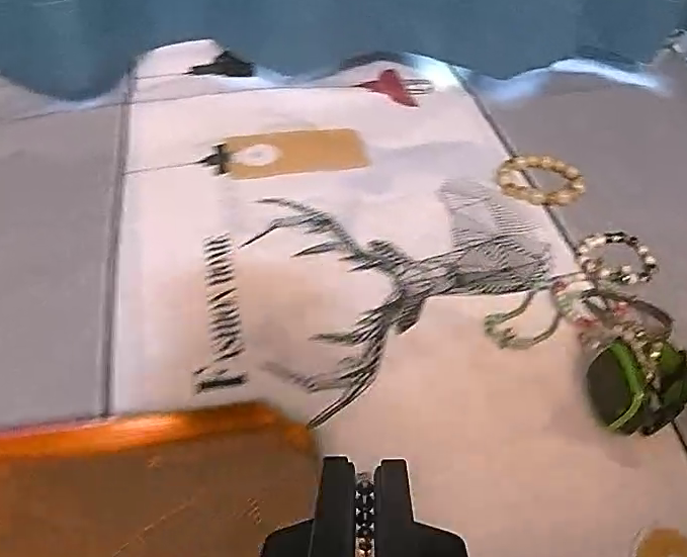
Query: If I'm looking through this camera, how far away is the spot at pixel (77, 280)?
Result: Looks like 391 mm.
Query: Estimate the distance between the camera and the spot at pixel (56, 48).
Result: About 494 mm from the camera.
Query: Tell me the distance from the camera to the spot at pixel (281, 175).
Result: Somewhere near 475 mm.
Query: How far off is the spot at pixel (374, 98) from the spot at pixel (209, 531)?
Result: ~415 mm
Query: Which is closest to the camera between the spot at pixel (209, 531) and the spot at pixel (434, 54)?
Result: The spot at pixel (209, 531) is closer.
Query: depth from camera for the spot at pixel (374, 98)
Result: It's 563 mm away.
